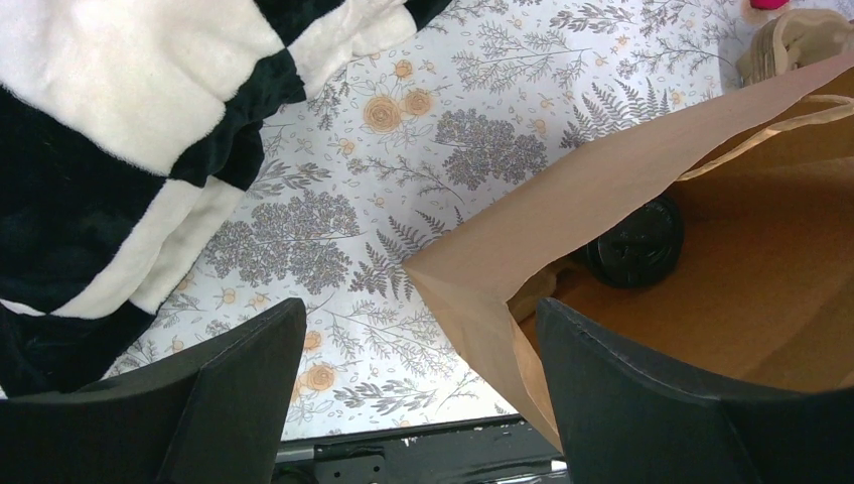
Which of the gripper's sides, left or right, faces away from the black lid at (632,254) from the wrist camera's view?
left

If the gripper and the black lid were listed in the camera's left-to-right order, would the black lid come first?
no

